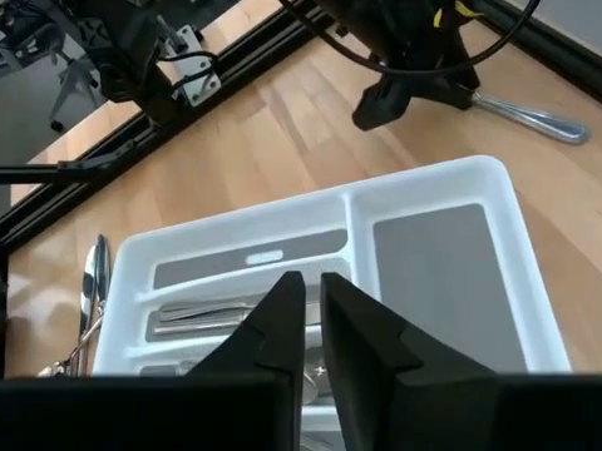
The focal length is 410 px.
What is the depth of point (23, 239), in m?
0.63
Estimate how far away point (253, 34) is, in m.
0.57
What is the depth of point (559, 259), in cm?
30.8
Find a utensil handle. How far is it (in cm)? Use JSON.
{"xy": [558, 127], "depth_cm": 34.9}
